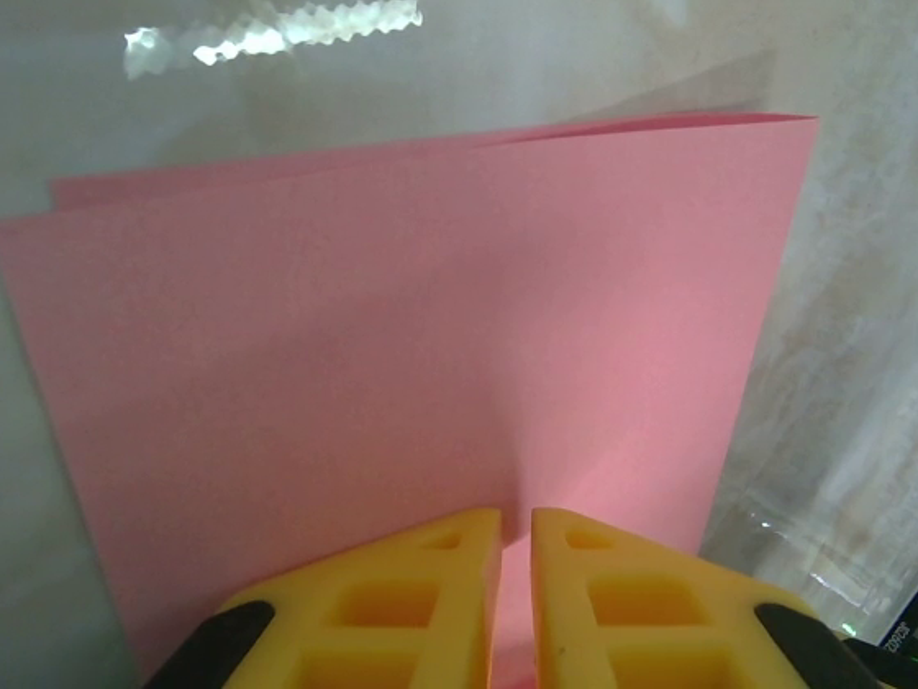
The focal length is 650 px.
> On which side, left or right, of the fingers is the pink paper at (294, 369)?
left
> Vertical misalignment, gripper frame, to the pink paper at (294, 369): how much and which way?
up 3.9cm
